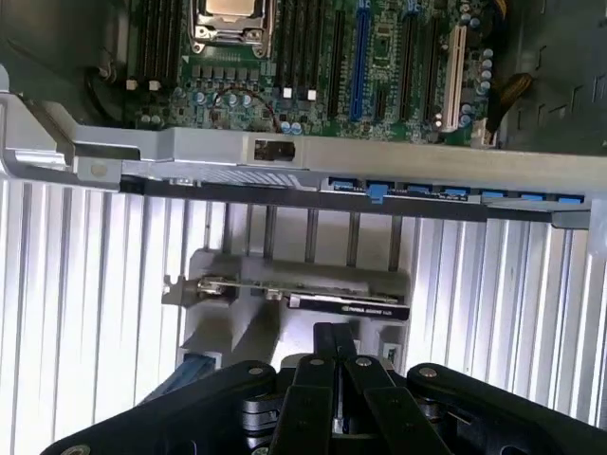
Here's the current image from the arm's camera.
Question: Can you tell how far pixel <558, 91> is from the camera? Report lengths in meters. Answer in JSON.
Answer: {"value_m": 0.243}

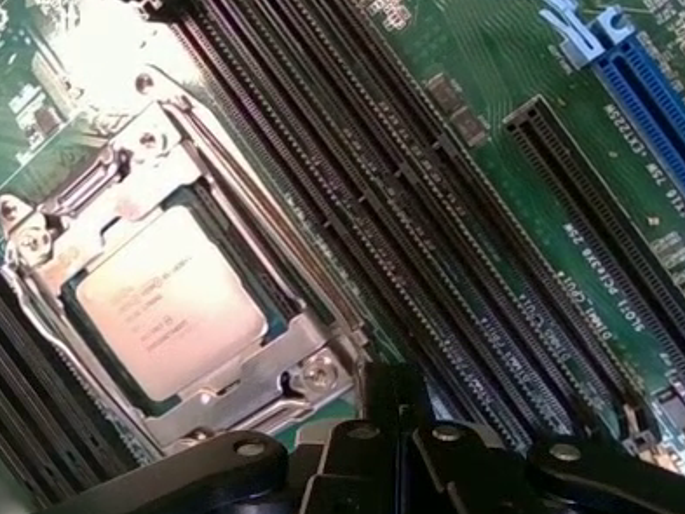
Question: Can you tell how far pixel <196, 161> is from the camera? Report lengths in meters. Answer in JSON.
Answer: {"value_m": 0.160}

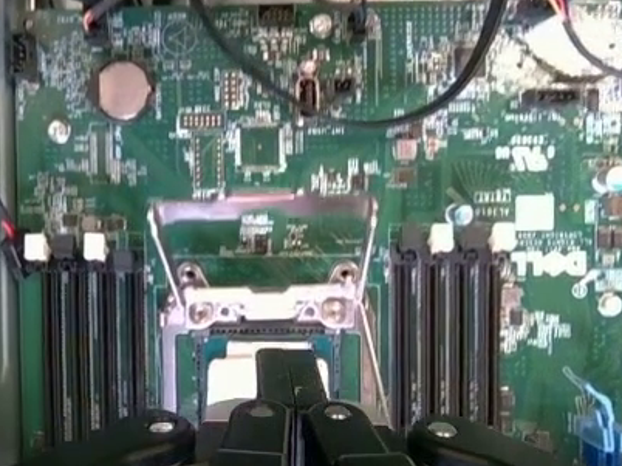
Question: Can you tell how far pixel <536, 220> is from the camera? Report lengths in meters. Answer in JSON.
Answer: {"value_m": 0.224}

